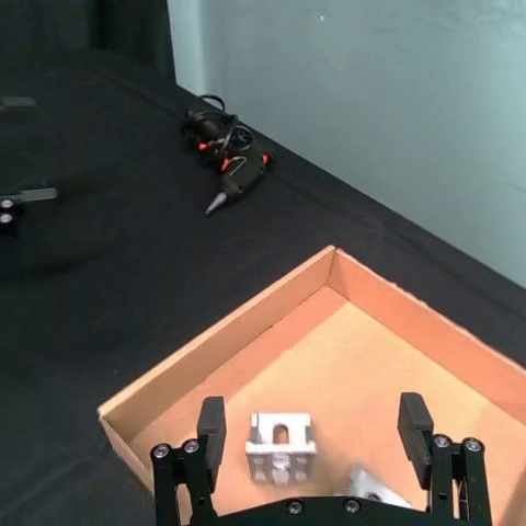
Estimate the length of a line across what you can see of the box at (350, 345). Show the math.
Actual span: about 15.5 cm
Edge pixels: (345, 487), (354, 259)
Span in the image = sqrt((354 - 345)^2 + (487 - 259)^2) = 228 px
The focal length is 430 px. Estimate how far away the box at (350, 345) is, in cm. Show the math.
Depth = focal length * actual span / span in the image = 430 * 15.5 / 228 = 29.2 cm
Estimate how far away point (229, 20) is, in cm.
87.3
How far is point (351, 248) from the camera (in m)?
0.397
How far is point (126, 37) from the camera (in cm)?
78.6
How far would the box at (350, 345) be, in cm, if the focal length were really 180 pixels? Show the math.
Depth = focal length * actual span / span in the image = 180 * 15.5 / 228 = 12.2 cm
